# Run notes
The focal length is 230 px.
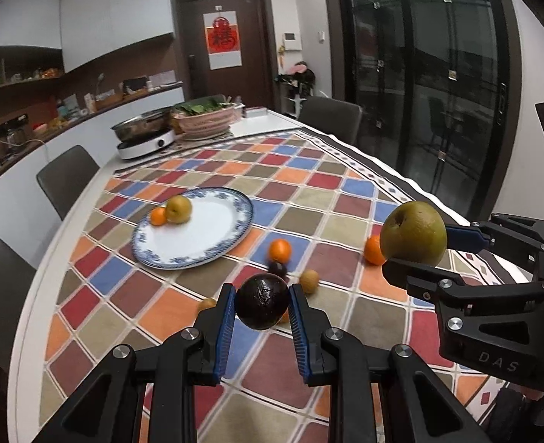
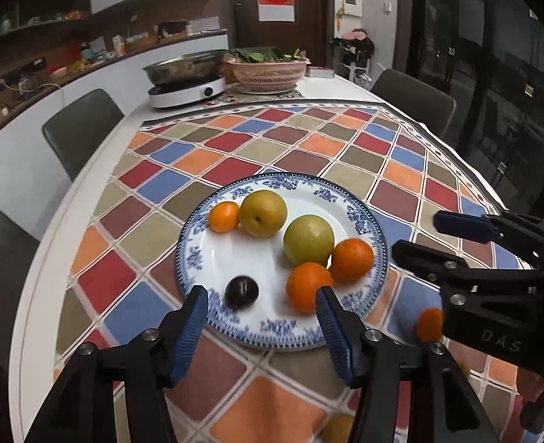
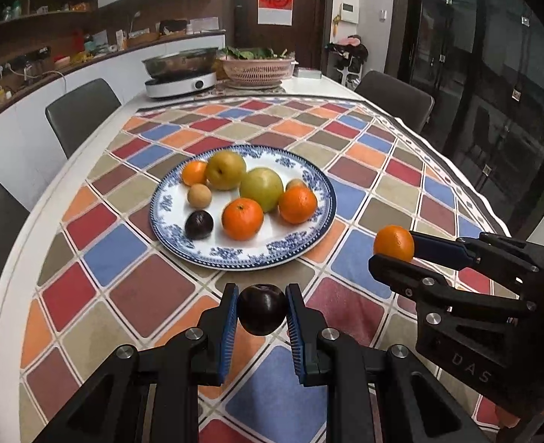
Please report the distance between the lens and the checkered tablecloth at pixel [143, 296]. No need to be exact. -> It's 7 inches away.
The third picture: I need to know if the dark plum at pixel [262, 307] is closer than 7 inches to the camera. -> yes
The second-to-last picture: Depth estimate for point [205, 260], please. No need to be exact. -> The depth is 9 inches.
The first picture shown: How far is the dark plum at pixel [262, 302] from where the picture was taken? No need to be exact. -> Approximately 4 inches.
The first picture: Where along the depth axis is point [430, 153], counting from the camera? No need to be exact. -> It's about 46 inches away.
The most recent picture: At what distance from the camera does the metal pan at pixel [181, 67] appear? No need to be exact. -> It's about 22 inches away.
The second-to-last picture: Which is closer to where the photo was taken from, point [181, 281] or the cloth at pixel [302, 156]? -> It looks like point [181, 281] is nearer.
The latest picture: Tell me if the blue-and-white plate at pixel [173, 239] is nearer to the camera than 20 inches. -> yes
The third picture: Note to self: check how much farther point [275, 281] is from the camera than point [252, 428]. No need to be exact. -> Just about 4 inches.
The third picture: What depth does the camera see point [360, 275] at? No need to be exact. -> That's 8 inches.
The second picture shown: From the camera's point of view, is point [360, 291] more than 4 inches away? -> yes
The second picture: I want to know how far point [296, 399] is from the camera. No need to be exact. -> The depth is 5 inches.
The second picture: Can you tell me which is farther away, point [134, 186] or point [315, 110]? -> Point [315, 110], it's more distant.
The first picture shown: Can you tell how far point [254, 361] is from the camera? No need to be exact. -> Estimated at 8 inches.
